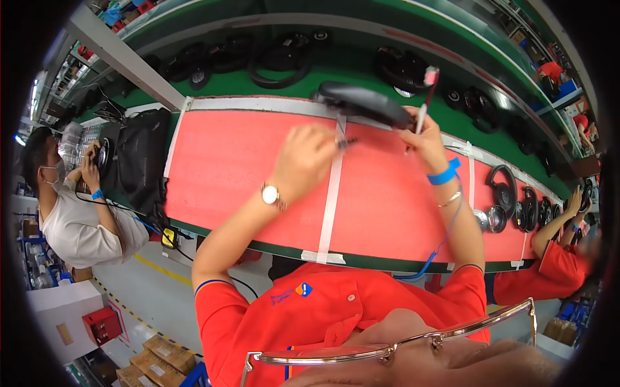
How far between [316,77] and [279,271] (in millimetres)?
505

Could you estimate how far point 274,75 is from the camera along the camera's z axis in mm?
390

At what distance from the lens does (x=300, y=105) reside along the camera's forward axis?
400 millimetres

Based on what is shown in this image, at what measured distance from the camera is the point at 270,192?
0.290 meters

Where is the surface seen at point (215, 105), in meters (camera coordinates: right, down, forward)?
(-0.243, -0.232, 0.410)

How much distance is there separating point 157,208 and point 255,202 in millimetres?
299

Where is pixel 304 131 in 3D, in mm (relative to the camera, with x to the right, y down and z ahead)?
(-13, -95, 271)

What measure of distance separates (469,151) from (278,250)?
0.534 m

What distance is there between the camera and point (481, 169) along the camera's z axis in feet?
1.264

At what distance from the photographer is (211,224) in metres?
0.375

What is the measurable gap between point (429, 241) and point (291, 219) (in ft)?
0.981

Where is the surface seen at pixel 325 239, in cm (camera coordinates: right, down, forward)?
(2.3, 7.9, 37.5)

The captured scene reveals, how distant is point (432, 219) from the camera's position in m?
0.375

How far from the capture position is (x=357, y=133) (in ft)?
1.262

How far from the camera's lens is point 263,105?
15.95 inches

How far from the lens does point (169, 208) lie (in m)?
0.386

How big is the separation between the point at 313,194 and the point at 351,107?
0.173 m

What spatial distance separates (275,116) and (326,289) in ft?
1.173
